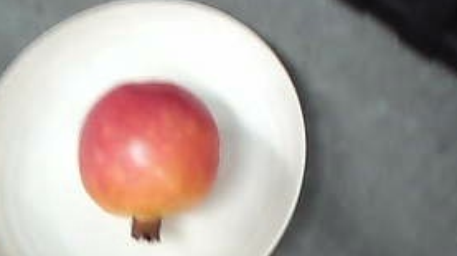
Does the fruit @ (149, 136) fit in 5 centimetres of space side to side?
Options: Yes | No
No
